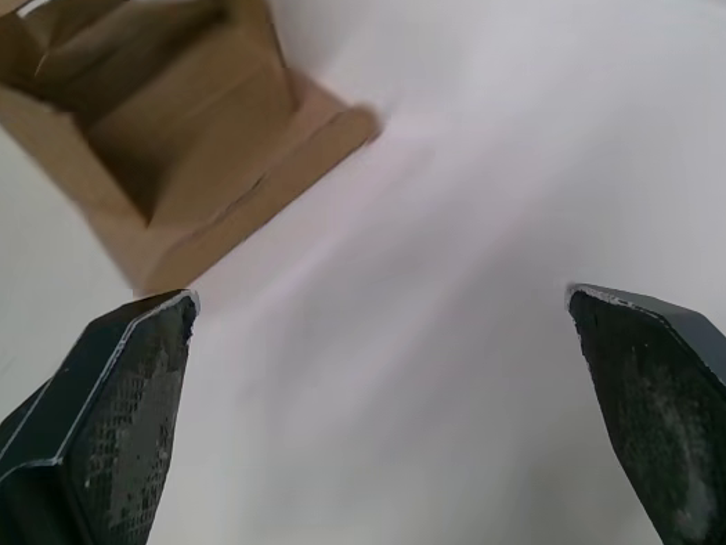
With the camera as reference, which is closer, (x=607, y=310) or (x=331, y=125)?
(x=607, y=310)

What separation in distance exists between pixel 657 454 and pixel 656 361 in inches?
0.51

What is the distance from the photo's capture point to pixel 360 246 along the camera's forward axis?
0.164 m

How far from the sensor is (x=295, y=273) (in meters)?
0.164

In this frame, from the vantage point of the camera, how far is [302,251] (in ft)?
0.551

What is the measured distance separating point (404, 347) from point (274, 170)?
0.077 m

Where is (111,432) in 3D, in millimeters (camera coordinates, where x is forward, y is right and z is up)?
(65, -31, -19)

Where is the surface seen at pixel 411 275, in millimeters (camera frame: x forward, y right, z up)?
(154, 14, -1)

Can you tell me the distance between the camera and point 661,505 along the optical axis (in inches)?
2.93

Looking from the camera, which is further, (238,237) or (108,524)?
(238,237)

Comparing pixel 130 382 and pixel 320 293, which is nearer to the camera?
pixel 130 382

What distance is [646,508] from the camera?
79 millimetres

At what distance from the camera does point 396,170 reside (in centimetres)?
17.6

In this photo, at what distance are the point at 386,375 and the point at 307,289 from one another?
38 millimetres

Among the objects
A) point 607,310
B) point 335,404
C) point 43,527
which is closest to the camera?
point 43,527

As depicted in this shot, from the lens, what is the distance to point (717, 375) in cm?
6.4

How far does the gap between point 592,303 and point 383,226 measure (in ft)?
0.272

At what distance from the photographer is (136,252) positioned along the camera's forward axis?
6.71 inches

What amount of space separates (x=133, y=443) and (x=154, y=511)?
0.013 metres

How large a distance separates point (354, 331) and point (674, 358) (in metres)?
0.089

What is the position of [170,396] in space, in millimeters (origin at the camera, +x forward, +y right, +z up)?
(85, -30, -19)

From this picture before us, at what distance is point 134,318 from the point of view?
0.073 m

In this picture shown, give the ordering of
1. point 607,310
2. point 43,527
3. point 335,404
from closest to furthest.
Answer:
1. point 43,527
2. point 607,310
3. point 335,404
